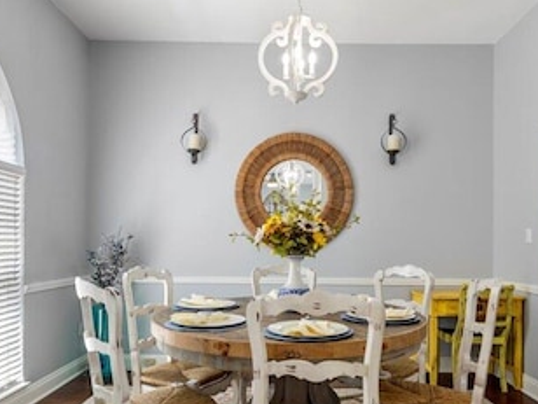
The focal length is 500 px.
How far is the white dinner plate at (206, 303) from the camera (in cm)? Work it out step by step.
Edge pixels: (174, 305), (238, 305)
Real span: about 32.7 cm
Apparent span = 238 - 174 = 64 px
Distance from the camera = focal length * real span / apparent span = 500 * 32.7 / 64 = 255.5 cm
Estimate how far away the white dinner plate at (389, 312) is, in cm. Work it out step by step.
Edge pixels: (341, 316), (420, 316)
Real span: about 35.3 cm
Apparent span = 420 - 341 = 79 px
Distance from the camera = focal length * real span / apparent span = 500 * 35.3 / 79 = 223.4 cm
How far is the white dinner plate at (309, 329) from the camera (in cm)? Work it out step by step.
Edge pixels: (264, 330), (352, 331)
Real span: about 33.1 cm
Apparent span = sqrt((352 - 264)^2 + (331 - 330)^2) = 88 px
Distance from the camera = focal length * real span / apparent span = 500 * 33.1 / 88 = 188.1 cm
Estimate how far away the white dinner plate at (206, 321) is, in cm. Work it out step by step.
Edge pixels: (168, 320), (246, 320)
Real span: about 32.4 cm
Apparent span = 246 - 168 = 78 px
Distance from the camera = focal length * real span / apparent span = 500 * 32.4 / 78 = 207.7 cm
